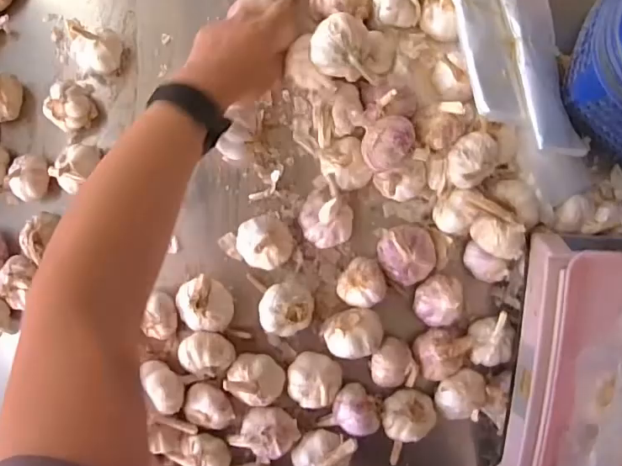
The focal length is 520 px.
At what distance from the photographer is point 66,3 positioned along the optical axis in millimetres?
523

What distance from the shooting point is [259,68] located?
44.8cm

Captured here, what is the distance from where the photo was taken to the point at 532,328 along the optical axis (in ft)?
1.460

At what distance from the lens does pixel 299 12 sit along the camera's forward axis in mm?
504

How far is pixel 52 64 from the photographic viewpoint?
0.520m
